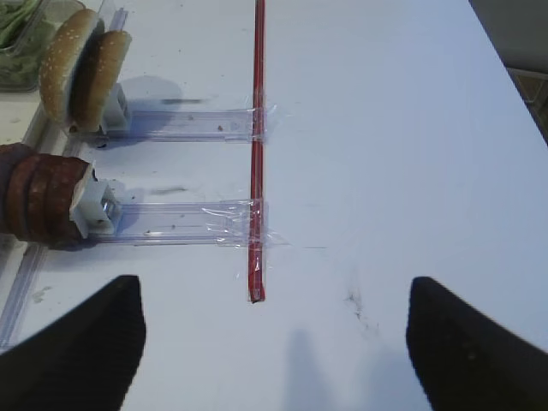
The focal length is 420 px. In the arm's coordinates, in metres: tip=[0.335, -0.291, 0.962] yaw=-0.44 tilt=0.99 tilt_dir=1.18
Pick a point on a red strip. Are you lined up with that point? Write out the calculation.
Red strip: at (256, 154)
Spot straight below the gripper: (291, 406)
Offset right in the picture ≈ -0.029 m
Offset up in the picture ≈ 0.206 m
Picture right, in the arm's axes = (cos(yaw), sin(yaw)) = (cos(-0.44), sin(-0.44)) = (0.905, -0.426)
Picture up, in the arm's axes = (-sin(yaw), cos(yaw)) = (0.426, 0.905)
Move = offset right × picture right + offset up × picture up = -0.029 × (0.905, -0.426) + 0.206 × (0.426, 0.905) = (0.062, 0.199) m
Target = tip + move = (0.335, -0.291) + (0.062, 0.199) = (0.397, -0.092) m
Length of the move = √(0.062² + 0.199²) = 0.208 m
Lined up (within 0.02 m)? 0.208 ≥ 0.02, so no
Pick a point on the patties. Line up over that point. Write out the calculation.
Patties: at (38, 197)
Spot straight below the gripper: (291, 406)
Offset right in the picture ≈ -0.165 m
Offset up in the picture ≈ 0.117 m
Picture right, in the arm's axes = (cos(yaw), sin(yaw)) = (cos(-0.44), sin(-0.44)) = (0.905, -0.426)
Picture up, in the arm's axes = (-sin(yaw), cos(yaw)) = (0.426, 0.905)
Move = offset right × picture right + offset up × picture up = -0.165 × (0.905, -0.426) + 0.117 × (0.426, 0.905) = (-0.099, 0.176) m
Target = tip + move = (0.335, -0.291) + (-0.099, 0.176) = (0.236, -0.115) m
Length of the move = √((-0.099)² + 0.176²) = 0.202 m
Lined up before the move (within 0.02 m)? 0.202 ≥ 0.02, so no
